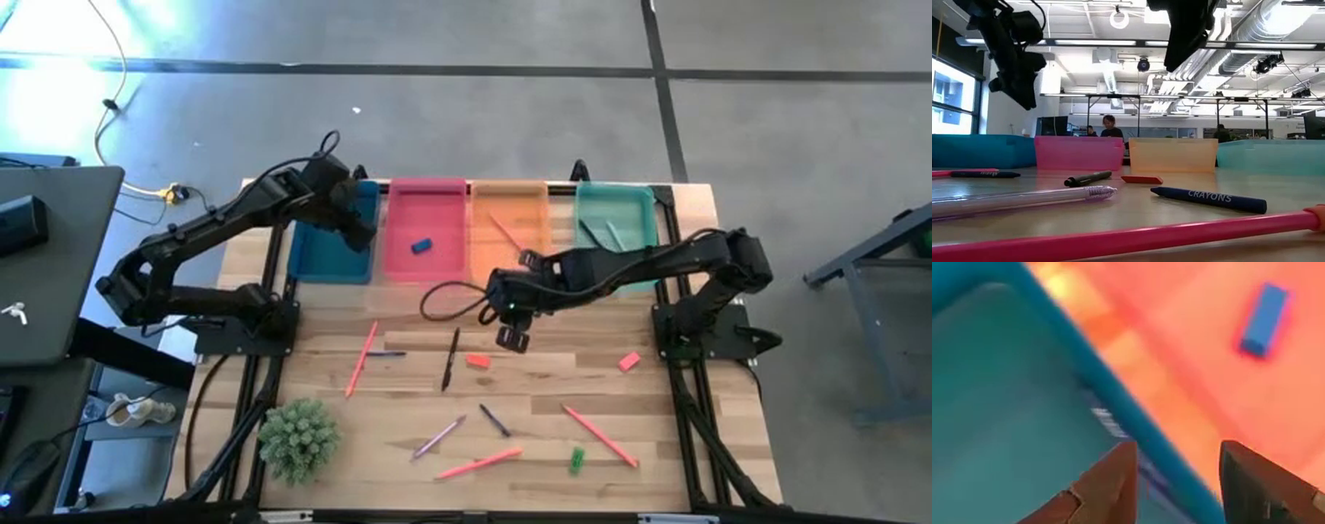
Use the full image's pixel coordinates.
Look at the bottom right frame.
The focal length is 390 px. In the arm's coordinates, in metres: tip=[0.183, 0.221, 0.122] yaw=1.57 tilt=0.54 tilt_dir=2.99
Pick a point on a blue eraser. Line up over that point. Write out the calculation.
Blue eraser: pixel (1263, 319)
Where the gripper would land: (1148, 462)
Offset right in the image ≈ 0.076 m
Offset up in the image ≈ 0.092 m
Image right, in the arm's axes = (cos(yaw), sin(yaw)) = (cos(1.57), sin(1.57)) = (0.001, 1.000)
Image up, in the arm's axes = (-sin(yaw), cos(yaw)) = (-1.000, 0.001)
Move = offset right * image right + offset up * image up = 0.076 * (0.001, 1.000) + 0.092 * (-1.000, 0.001) = (-0.092, 0.076) m
Goal = tip + move = (0.183, 0.221) + (-0.092, 0.076) = (0.091, 0.297) m
Length of the move = sqrt((-0.092)^2 + 0.076^2) = 0.119 m
Lined up before moving (within 0.02 m)? 0.119 >= 0.02, so no
